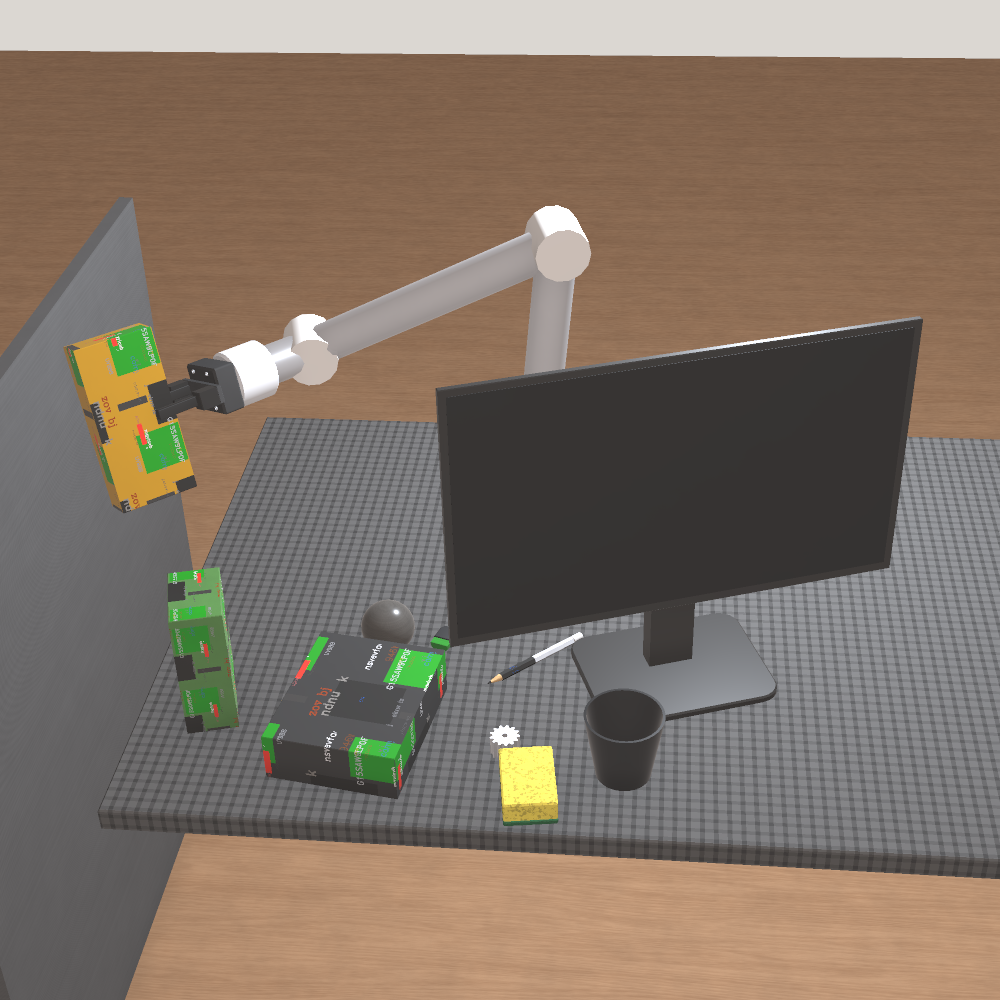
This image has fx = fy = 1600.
Does the width of the sponge at (528, 786) exceed 3 cm?
(A) Yes
(B) No

A

depth of the plug at (441, 639)
(A) 338 cm
(B) 571 cm
(C) 200 cm

C

Tell me the distance from the viewpoint to the box at (129, 416).
(A) 185 cm
(B) 651 cm
(C) 347 cm

A

